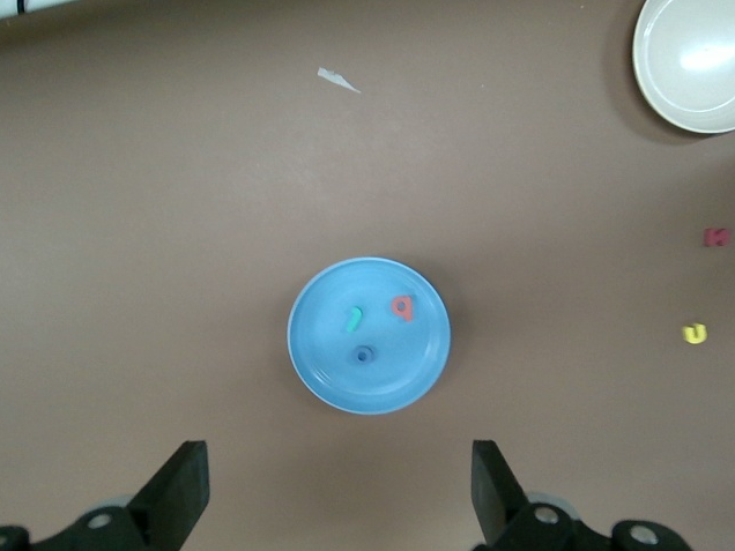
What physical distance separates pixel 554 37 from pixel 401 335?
0.398 meters

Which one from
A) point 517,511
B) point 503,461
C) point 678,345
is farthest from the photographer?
point 678,345

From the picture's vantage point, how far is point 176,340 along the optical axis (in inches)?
22.21

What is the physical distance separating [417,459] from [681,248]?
0.435m

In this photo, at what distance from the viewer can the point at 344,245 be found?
553mm

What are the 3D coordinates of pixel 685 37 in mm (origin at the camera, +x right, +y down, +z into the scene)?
(373, -279, 522)

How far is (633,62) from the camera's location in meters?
0.514

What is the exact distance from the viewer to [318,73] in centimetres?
52.4

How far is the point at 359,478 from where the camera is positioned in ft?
1.952

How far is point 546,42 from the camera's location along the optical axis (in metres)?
0.525

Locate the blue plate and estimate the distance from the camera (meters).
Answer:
[331,379], 0.564 meters

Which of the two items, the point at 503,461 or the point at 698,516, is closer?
the point at 503,461

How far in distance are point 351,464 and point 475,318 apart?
0.255 m

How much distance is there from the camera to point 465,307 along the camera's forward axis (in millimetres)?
566

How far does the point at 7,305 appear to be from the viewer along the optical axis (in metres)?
0.553

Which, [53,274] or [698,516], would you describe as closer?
[53,274]

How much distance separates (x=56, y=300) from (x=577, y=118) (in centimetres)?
67.8

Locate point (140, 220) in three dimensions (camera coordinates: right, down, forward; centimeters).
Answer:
(-27.5, -6.7, 54.3)
